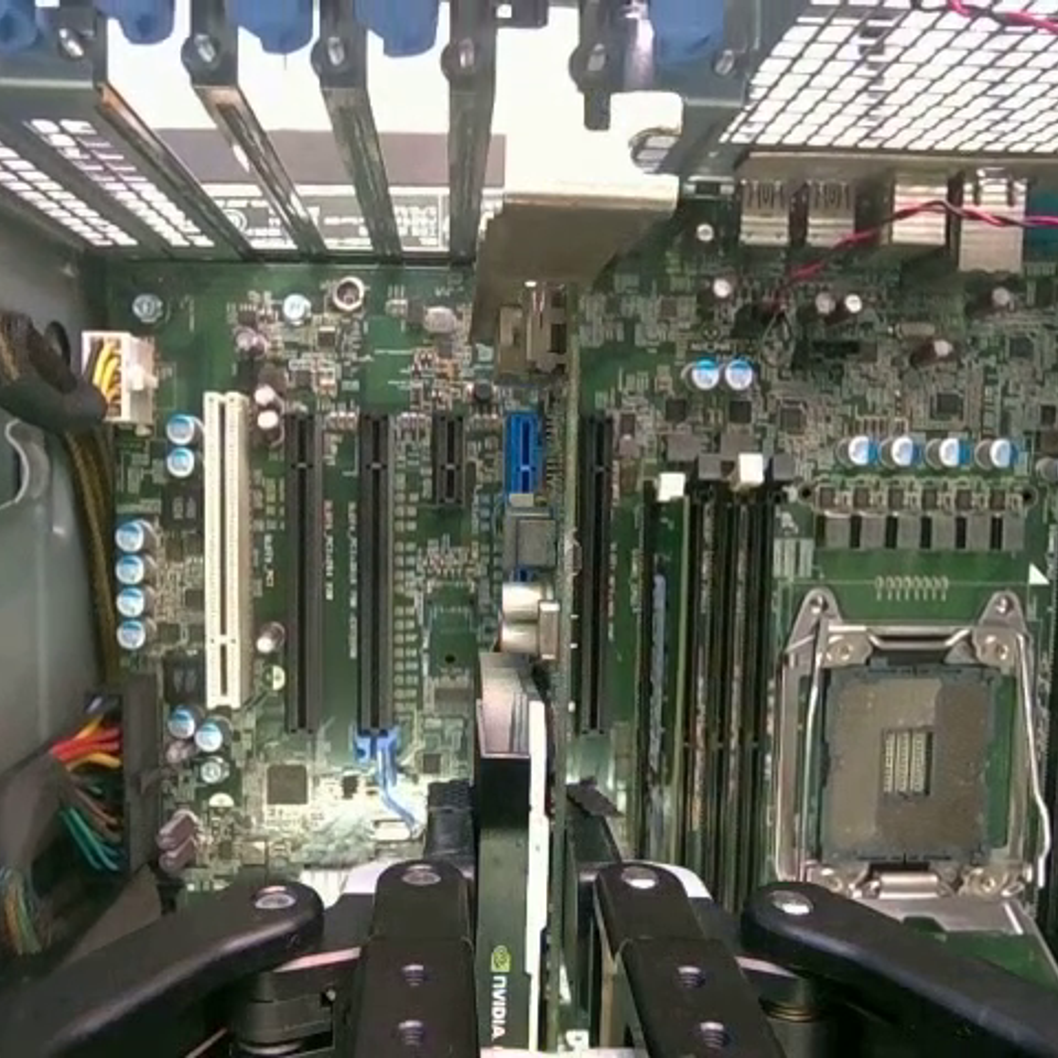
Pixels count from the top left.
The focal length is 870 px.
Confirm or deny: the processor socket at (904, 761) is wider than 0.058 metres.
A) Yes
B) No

A

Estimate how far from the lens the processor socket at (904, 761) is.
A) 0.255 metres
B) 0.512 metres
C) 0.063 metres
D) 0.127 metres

A

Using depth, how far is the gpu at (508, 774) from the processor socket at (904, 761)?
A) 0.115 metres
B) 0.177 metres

B

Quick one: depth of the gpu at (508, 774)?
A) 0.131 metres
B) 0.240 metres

A

